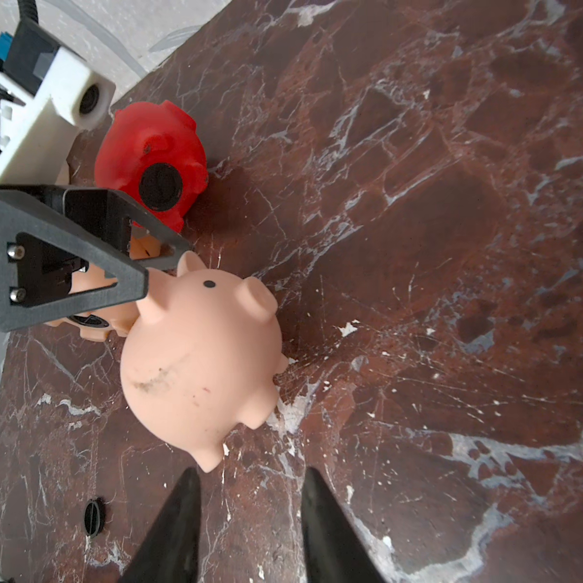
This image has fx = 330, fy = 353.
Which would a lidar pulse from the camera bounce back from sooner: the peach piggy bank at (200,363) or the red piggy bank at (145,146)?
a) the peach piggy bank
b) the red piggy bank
a
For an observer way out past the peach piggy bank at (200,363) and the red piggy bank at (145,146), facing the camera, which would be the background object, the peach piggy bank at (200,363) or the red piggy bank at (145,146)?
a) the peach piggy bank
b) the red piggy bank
a
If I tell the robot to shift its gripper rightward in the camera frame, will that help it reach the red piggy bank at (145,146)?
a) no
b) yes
a
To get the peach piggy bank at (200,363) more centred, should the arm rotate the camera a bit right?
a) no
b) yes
a
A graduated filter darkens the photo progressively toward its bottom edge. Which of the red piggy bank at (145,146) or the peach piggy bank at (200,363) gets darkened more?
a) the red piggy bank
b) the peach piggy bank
b
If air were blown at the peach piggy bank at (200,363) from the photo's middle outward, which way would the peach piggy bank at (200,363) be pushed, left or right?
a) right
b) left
b
